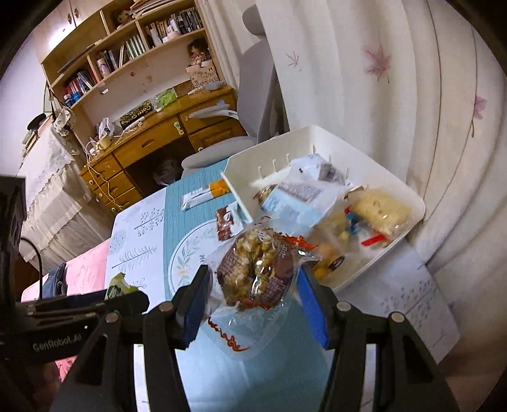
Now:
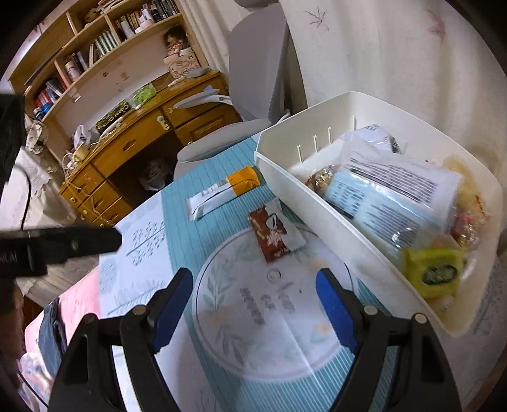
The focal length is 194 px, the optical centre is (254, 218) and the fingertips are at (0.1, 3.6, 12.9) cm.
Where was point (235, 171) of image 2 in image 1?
[216, 181]
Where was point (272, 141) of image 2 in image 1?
[238, 163]
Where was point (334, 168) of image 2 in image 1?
[273, 187]
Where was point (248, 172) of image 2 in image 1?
[224, 182]
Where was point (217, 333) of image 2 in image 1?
[180, 280]
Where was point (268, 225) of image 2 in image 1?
[224, 218]
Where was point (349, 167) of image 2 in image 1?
[277, 185]
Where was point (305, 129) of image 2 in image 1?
[267, 154]
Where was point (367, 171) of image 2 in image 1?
[286, 187]
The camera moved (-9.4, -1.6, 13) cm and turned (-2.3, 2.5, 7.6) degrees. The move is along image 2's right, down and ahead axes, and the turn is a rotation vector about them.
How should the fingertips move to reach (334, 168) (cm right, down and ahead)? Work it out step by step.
In image 1: (273, 187)
Lens distortion: too large to triangulate
Depth: about 22.9 cm
Right of the camera: about 10.3 cm
Down from the camera: about -6.4 cm
From the fingertips = (right, down, depth) - fingertips = (10.3, -6.4, 22.9) - (0.1, 3.6, 12.9) = (10.2, -10.0, 10.0) cm
Would closing now pinch that exact spot? no
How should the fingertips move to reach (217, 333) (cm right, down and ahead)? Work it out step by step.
In image 1: (180, 280)
Lens distortion: too large to triangulate
Depth: about 20.2 cm
Right of the camera: about -4.4 cm
Down from the camera: about 14.0 cm
From the fingertips = (right, down, depth) - fingertips = (-4.4, 14.0, 20.2) - (0.1, 3.6, 12.9) = (-4.5, 10.4, 7.3) cm
Would closing now pinch that exact spot? no
